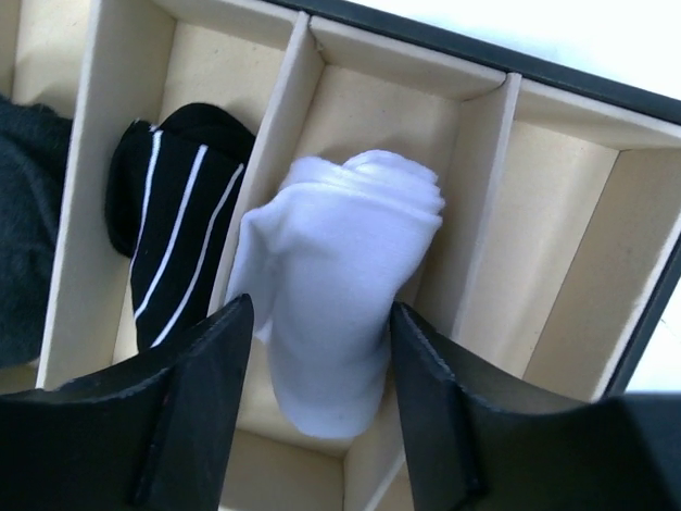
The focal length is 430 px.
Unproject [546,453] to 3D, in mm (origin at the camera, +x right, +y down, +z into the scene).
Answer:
(22, 22, 46)

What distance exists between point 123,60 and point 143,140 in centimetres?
2.6

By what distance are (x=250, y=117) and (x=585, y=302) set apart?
0.140 metres

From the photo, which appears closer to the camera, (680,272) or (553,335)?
(680,272)

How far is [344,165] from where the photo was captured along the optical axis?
0.406 feet

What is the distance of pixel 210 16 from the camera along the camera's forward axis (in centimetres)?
13.7

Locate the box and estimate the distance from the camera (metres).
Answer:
(486, 213), 0.115 metres

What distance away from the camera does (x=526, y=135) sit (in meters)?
0.158

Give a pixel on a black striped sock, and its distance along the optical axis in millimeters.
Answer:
[181,235], 138 millimeters

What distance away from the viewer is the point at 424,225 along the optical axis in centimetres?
12.2

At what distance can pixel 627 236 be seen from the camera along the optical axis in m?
0.138

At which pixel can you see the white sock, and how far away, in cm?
[339,246], 12.2 cm

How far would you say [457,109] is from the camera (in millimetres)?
157

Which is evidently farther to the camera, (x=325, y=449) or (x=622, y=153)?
(x=325, y=449)

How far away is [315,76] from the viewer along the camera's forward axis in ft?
0.486

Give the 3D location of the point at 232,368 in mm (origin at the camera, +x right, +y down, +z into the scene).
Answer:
(-32, 33, 125)

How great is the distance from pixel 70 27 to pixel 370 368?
0.168 m

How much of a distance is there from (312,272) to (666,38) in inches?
5.97

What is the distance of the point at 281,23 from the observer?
12.0cm
